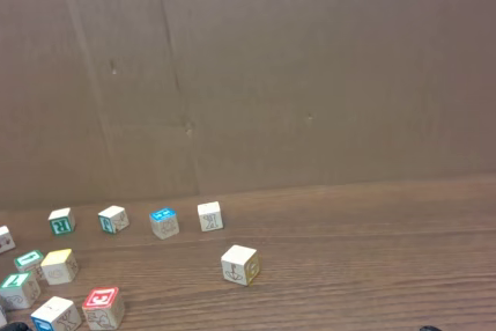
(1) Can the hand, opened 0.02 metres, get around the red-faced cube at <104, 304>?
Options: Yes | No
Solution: No
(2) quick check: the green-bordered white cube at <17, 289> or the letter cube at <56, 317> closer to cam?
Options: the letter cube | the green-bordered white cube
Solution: the letter cube
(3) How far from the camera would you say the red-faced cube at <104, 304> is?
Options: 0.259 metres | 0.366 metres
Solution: 0.366 metres
